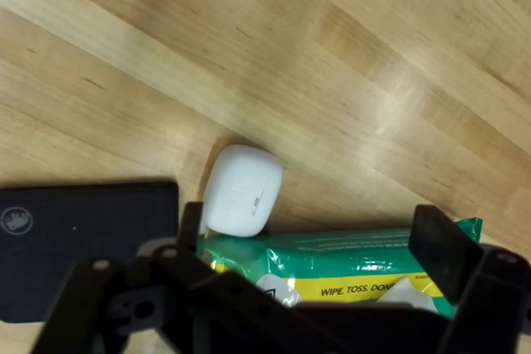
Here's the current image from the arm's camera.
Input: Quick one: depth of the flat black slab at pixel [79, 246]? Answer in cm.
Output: Depth: 25.0cm.
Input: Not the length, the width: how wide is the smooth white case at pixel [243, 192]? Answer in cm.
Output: 4.7cm
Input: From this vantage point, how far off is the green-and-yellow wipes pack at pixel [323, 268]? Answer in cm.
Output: It's about 26.3cm away.
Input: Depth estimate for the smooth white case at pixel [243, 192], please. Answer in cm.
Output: I'd say 24.9cm.
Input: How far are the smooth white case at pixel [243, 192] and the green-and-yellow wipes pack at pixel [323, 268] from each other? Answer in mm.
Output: Around 77mm, point to point.
